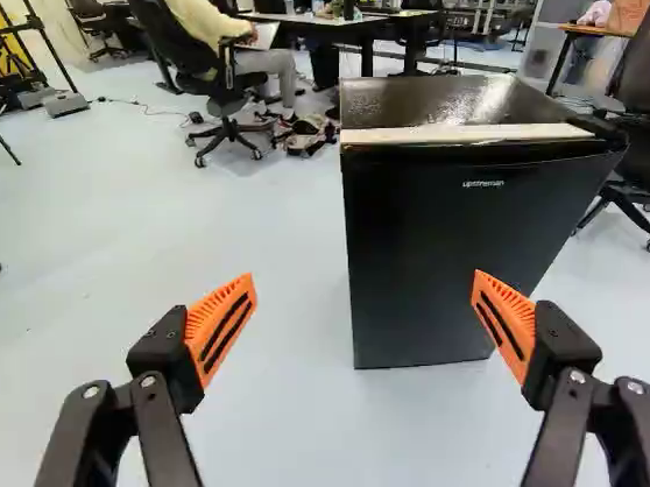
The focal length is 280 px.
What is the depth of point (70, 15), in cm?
421.2
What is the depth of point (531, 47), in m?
3.071
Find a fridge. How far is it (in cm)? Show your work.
Position in the image: (411, 231)
Endpoints: (345, 224), (582, 215)
Size in pixels = sqrt((582 - 345)^2 + (224 - 215)^2) = 237 px
Real size: about 45.1 cm
Depth = focal length * real size / size in pixels = 280 * 45.1 / 237 = 53.3 cm
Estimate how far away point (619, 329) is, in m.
1.020
